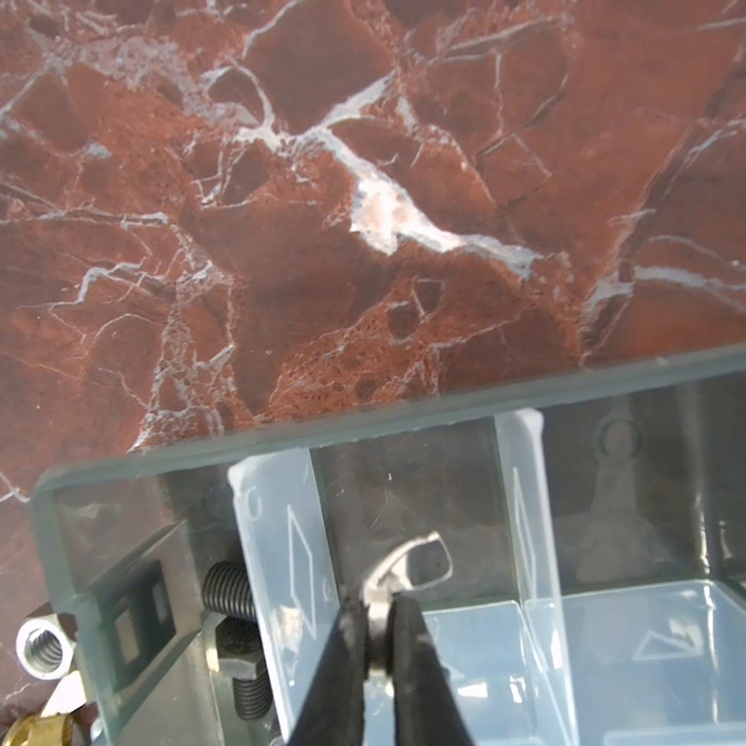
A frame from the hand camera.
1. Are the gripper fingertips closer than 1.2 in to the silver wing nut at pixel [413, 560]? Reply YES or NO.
NO
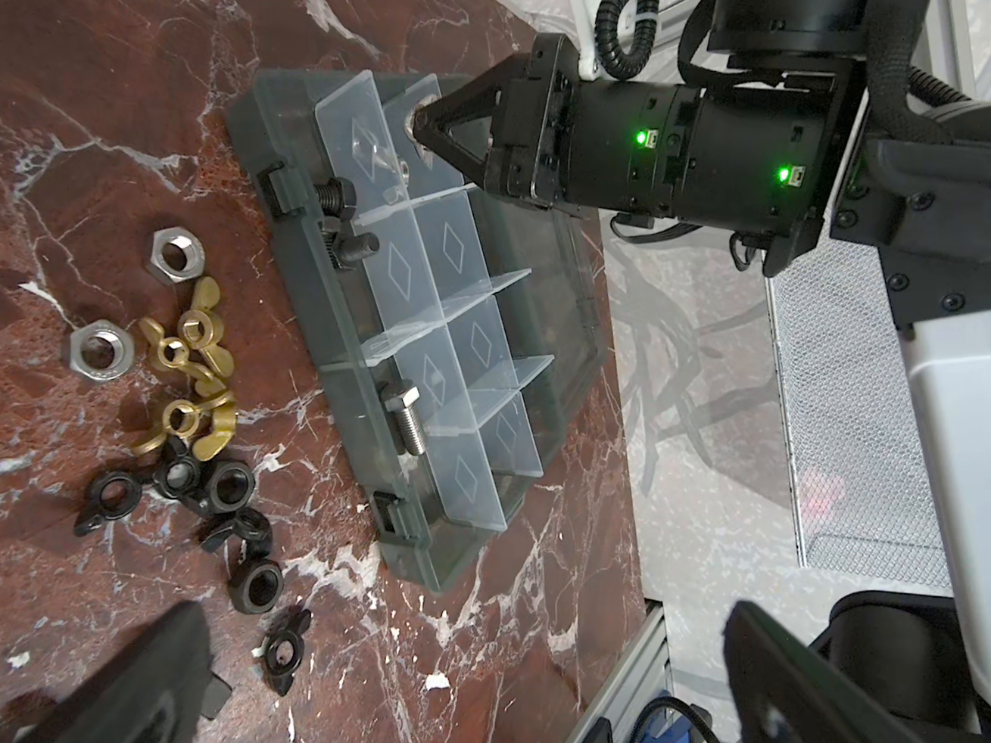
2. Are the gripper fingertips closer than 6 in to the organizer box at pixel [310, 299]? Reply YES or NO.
NO
